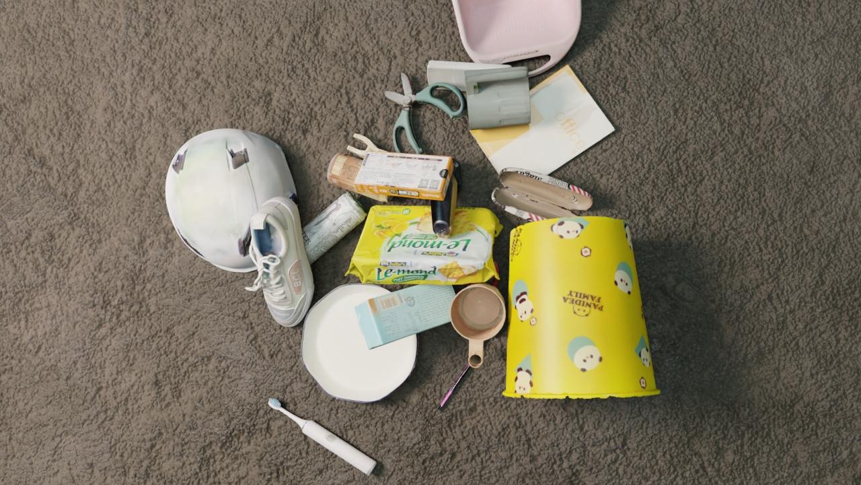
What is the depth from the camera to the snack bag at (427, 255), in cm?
102.4
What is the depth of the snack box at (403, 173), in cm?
101.9
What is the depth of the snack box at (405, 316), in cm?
101.1
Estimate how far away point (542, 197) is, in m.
0.990
